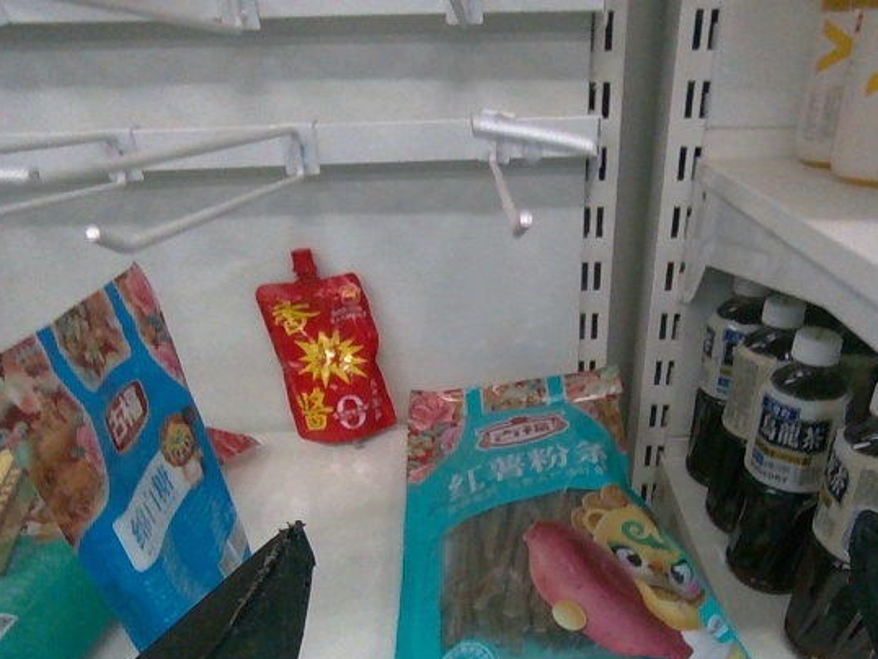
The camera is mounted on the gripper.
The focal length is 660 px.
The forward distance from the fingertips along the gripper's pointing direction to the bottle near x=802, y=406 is 0.298 meters.
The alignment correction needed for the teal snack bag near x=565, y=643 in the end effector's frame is 0.020 meters right and 0.224 meters down.
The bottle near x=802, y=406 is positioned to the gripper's right.
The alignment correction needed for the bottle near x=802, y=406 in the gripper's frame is 0.184 meters right and 0.151 meters down.
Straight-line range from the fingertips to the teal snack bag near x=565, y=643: 0.281 meters.
